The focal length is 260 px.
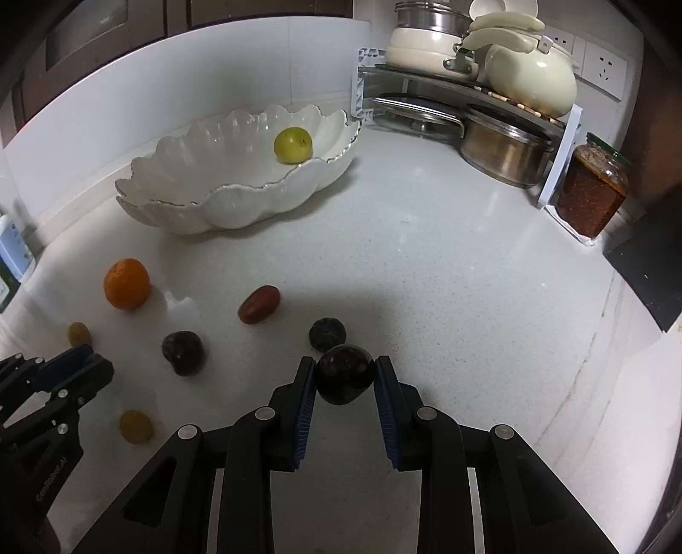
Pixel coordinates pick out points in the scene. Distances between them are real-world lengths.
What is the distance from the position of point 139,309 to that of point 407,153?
401 mm

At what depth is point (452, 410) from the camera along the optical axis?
135 millimetres

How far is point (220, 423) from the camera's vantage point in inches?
4.96

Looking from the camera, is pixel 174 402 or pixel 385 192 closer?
pixel 174 402

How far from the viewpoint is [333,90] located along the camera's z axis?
0.434 metres

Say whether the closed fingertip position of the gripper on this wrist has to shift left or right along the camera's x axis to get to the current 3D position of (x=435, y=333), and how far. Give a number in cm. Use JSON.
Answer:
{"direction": "right", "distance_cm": 6.0}

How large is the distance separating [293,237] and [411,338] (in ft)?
0.431

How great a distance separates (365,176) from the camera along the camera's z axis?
0.979ft

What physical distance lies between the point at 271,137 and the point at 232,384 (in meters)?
0.337

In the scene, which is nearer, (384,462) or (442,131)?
(384,462)

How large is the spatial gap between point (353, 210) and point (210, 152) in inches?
9.56

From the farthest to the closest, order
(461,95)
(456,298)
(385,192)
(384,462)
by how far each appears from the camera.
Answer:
(461,95), (385,192), (456,298), (384,462)

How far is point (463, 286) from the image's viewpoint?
0.635 ft

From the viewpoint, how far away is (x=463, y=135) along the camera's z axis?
1.118ft

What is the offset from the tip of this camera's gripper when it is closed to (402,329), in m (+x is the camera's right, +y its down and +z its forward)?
(0.036, -0.012, 0.040)

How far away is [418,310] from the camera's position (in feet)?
0.589

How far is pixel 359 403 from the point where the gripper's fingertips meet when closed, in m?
0.028

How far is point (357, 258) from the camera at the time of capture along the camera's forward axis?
0.684ft

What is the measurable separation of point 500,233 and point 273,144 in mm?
319

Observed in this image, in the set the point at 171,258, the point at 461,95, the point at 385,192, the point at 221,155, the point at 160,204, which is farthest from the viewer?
the point at 461,95

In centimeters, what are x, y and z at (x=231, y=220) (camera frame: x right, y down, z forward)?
(-9.0, -5.7, 18.8)

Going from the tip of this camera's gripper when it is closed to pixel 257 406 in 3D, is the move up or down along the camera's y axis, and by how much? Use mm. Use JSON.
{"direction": "down", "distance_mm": 29}

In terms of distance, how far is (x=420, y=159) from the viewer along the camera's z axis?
34.6 cm

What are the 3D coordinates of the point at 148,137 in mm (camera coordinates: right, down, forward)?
(-341, -270, 300)

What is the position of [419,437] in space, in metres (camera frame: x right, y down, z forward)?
(0.023, 0.044, 0.069)

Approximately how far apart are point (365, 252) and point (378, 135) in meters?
0.321
